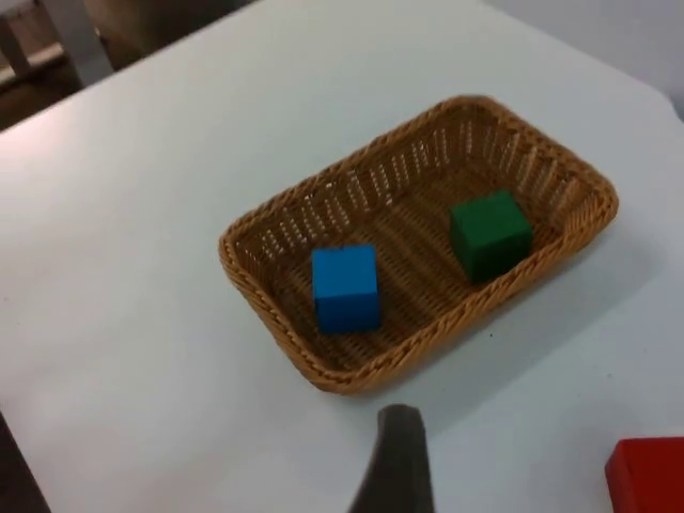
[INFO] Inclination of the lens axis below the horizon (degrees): 50
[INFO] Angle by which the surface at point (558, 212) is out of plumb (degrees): 23
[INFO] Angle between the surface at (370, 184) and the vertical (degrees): 19
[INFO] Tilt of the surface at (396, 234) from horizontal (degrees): 1
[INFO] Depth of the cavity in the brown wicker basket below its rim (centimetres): 5.8
